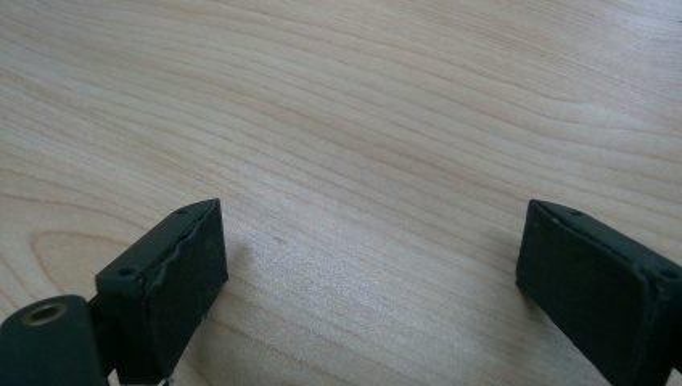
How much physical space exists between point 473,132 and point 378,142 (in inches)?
1.31

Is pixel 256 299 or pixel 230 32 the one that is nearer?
pixel 256 299

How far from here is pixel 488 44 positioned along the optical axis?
0.464ft

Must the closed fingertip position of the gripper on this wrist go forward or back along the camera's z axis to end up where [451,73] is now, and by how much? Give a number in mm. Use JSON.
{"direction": "forward", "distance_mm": 22}

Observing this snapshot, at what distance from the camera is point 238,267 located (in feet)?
0.327

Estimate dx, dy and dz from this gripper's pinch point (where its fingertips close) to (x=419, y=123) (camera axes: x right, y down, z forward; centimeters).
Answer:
(1.9, -3.1, 1.1)

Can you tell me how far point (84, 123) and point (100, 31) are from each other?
2.00 inches

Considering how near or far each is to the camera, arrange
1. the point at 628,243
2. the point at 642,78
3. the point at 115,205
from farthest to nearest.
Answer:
the point at 642,78, the point at 115,205, the point at 628,243

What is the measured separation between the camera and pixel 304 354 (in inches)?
3.50

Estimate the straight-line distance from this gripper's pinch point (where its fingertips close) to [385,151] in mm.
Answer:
22

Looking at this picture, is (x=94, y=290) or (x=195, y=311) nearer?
(x=195, y=311)

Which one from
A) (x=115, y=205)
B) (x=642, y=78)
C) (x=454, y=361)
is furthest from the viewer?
(x=642, y=78)

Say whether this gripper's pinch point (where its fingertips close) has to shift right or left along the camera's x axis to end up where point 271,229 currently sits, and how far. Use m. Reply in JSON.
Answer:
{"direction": "left", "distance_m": 0.030}

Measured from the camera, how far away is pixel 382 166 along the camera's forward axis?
11.5cm

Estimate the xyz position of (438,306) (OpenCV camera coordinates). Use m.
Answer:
(0.026, 0.031, 0.094)

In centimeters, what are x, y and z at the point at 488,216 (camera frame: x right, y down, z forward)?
(4.5, 0.7, 10.6)

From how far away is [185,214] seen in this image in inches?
3.00

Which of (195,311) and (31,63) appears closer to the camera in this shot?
(195,311)

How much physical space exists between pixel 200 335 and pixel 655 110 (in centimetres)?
16.7

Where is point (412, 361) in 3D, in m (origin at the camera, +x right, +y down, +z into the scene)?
(0.018, 0.042, 0.088)

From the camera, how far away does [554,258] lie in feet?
0.238

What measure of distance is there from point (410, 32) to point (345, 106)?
0.160ft

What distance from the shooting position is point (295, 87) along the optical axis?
0.132 m

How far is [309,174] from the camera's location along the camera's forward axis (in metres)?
0.114

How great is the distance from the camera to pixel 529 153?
0.117m

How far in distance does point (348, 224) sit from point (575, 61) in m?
0.113

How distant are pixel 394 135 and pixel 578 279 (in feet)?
0.231
